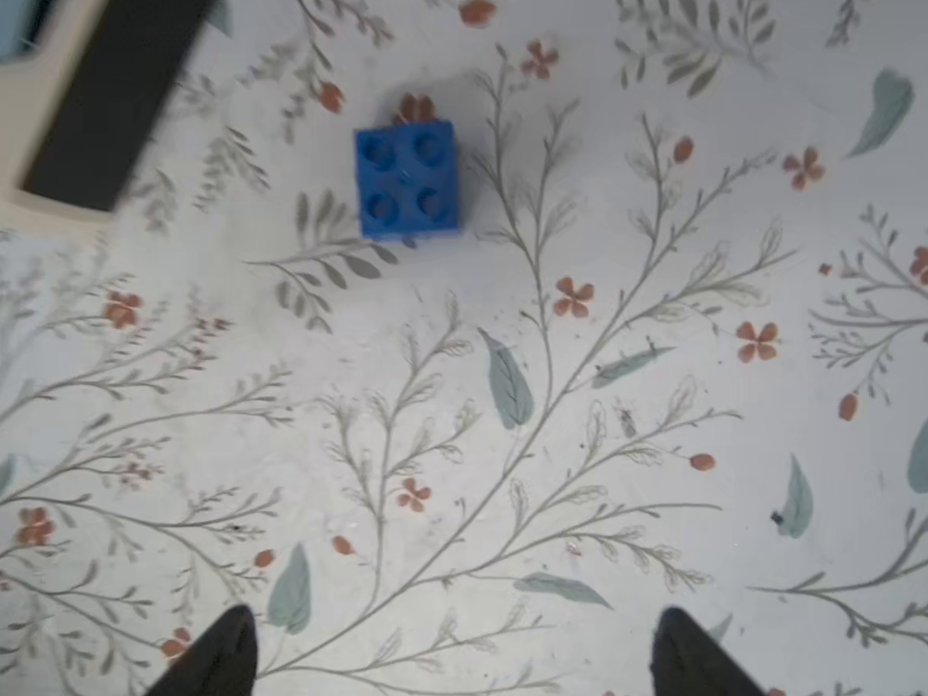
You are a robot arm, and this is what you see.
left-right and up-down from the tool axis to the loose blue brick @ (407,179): left by 1.8 centimetres, up by 5.5 centimetres
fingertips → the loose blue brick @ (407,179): 12.1 centimetres
